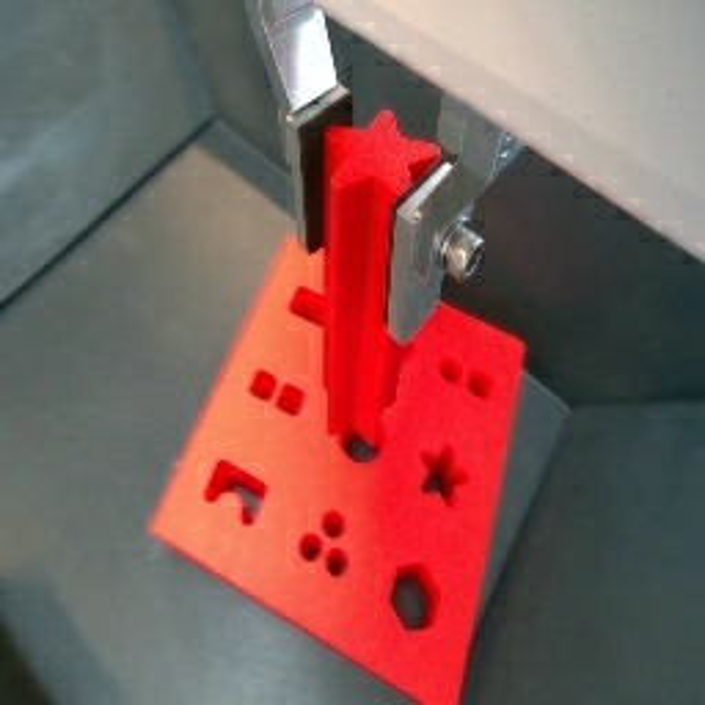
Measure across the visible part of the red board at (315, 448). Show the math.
Physical span ≈ 22.8 cm
Edges: (211, 400), (488, 529)
Span in pixels = √((488 − 211)² + (529 − 400)²) = 306 px
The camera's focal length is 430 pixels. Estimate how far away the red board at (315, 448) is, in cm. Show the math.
Depth = focal length × physical span / span in pixels = 430 × 22.8 / 306 = 32.0 cm
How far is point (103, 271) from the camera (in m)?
0.456
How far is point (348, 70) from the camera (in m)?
0.408
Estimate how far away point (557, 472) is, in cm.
37.2
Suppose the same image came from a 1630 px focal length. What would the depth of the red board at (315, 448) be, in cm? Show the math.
Depth = focal length × physical span / span in pixels = 1630 × 22.8 / 306 = 121.5 cm
